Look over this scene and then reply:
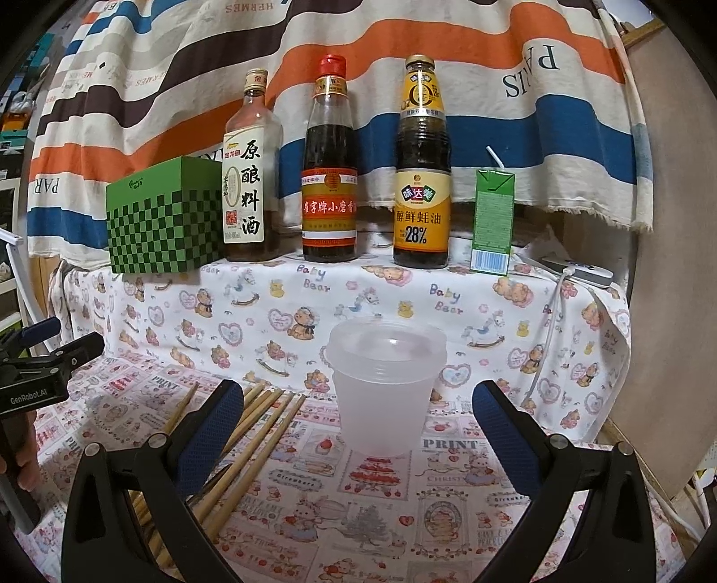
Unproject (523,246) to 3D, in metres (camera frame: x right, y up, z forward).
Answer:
(0.240, 0.081, 0.343)

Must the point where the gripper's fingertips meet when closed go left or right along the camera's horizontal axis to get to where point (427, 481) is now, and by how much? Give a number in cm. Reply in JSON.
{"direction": "right", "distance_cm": 5.4}

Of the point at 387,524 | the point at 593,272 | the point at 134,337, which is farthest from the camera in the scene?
the point at 134,337

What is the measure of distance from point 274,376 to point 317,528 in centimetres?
20.0

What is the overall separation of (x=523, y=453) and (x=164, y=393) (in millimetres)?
364

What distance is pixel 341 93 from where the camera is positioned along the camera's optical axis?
0.243m

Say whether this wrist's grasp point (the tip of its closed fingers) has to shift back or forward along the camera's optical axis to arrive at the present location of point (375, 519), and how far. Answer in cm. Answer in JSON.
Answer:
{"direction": "forward", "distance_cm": 2.1}

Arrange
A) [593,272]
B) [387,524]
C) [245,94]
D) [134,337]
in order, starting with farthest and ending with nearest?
[134,337]
[245,94]
[593,272]
[387,524]

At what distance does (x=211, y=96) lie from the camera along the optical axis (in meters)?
0.279

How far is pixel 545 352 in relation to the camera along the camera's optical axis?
25.9 centimetres

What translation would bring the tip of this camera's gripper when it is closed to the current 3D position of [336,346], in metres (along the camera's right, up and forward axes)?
(-0.019, 0.002, 0.082)

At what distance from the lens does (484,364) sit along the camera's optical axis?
0.892 ft

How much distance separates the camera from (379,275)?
261 mm

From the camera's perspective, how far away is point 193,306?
0.987ft

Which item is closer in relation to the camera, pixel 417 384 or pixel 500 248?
pixel 417 384

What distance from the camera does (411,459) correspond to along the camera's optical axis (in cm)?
21.0

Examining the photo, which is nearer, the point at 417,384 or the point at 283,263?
the point at 417,384

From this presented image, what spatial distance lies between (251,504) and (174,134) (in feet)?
1.563

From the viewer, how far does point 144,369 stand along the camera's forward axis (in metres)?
0.306

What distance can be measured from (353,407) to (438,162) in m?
0.234

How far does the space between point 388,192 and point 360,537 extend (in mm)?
322

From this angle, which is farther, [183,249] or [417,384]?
[183,249]

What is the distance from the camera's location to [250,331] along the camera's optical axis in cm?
29.9

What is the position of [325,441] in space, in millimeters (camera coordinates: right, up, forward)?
(-31, -129, 231)

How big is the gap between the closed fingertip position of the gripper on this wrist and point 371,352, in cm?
11.6

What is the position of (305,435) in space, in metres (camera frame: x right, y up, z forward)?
(-0.051, -0.127, 0.238)

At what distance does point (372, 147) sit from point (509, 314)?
236mm
